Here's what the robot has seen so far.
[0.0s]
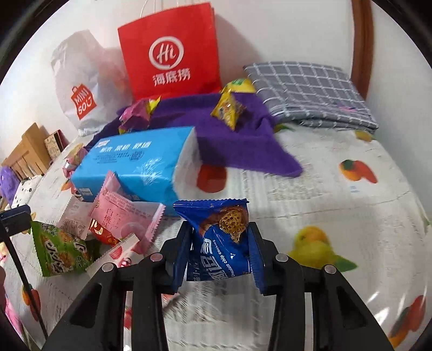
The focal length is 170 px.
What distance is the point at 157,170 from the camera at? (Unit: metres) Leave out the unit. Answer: 0.134
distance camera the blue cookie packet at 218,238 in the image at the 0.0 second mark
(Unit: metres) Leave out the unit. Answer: 0.100
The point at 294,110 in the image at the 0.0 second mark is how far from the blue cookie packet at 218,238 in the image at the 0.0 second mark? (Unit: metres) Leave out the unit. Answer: 0.278
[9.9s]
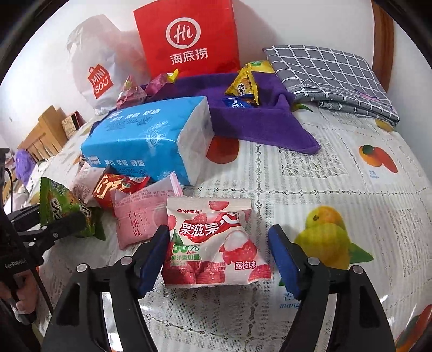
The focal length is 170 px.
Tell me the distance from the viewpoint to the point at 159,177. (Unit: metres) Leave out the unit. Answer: 0.159
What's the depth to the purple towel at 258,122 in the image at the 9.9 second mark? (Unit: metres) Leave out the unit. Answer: 0.178
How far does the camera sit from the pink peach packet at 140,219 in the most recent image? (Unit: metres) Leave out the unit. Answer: 0.123
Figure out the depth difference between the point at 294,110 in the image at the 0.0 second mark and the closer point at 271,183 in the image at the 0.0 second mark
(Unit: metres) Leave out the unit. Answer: 0.077
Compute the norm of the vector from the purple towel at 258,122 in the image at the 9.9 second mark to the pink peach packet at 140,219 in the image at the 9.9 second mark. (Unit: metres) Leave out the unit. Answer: 0.159
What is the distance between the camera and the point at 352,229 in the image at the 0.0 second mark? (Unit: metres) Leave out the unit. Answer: 0.133
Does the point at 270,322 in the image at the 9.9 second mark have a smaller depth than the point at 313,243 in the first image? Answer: Yes.
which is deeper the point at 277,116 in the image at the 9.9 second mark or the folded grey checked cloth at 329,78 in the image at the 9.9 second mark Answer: folded grey checked cloth at 329,78 in the image at the 9.9 second mark
